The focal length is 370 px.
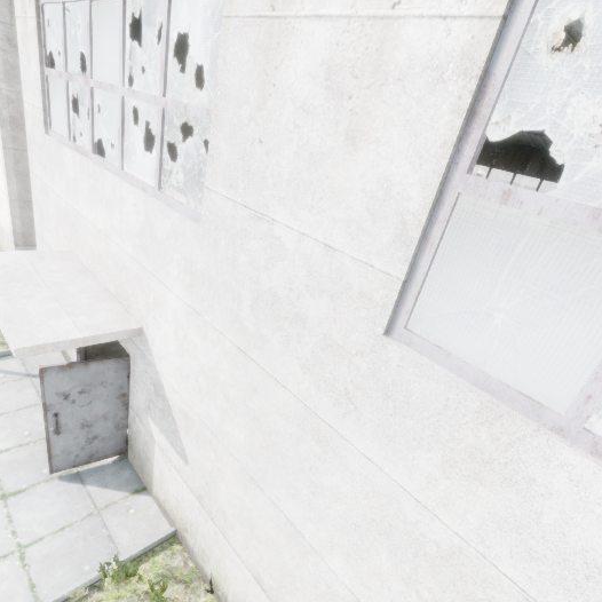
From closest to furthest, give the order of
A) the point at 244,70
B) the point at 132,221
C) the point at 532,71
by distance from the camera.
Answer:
the point at 244,70
the point at 132,221
the point at 532,71

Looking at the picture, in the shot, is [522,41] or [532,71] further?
[532,71]

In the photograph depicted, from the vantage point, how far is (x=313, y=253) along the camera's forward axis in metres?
2.88

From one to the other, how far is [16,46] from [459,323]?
650 inches

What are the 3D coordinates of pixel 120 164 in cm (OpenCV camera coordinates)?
(-248, -186, 528)

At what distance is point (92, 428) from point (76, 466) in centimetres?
83

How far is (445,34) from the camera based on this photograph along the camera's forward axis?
80.1 inches

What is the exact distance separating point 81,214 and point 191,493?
498 cm

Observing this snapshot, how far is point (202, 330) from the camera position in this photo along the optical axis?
4.22 metres

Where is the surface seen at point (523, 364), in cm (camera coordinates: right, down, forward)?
(722, 208, 1156)

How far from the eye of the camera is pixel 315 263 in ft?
9.44

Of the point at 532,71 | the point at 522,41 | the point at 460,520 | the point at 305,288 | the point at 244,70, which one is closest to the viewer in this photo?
the point at 522,41

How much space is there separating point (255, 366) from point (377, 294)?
1609 mm

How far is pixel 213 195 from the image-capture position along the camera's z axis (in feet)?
12.2

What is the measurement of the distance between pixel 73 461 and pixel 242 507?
383 cm

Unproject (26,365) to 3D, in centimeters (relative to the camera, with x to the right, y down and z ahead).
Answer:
(-626, 151, 845)

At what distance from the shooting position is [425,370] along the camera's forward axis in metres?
2.32

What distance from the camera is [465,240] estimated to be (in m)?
17.7

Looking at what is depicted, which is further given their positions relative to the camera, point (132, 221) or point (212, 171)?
point (132, 221)

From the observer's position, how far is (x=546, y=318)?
15.6m

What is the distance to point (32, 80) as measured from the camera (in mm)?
7352

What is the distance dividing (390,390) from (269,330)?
1.30 metres

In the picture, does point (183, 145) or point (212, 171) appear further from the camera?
point (183, 145)
